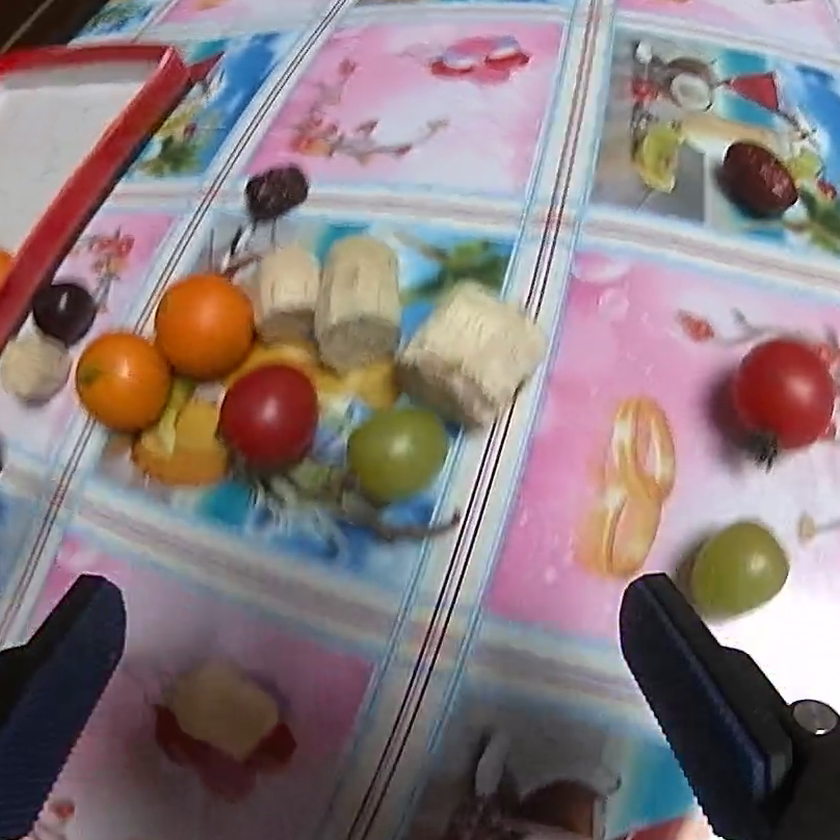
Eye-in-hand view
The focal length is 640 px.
Operator: When the red tomato seen at column 269, row 414 and the orange seen at column 125, row 382 are slid together sideways, which edge of the orange seen at column 125, row 382 makes contact, left or right?
Robot: Right.
Operator: Suppose the camera faces due south. Is the red tomato seen at column 269, row 414 on the east or west side of the orange seen at column 125, row 382?
Robot: West.
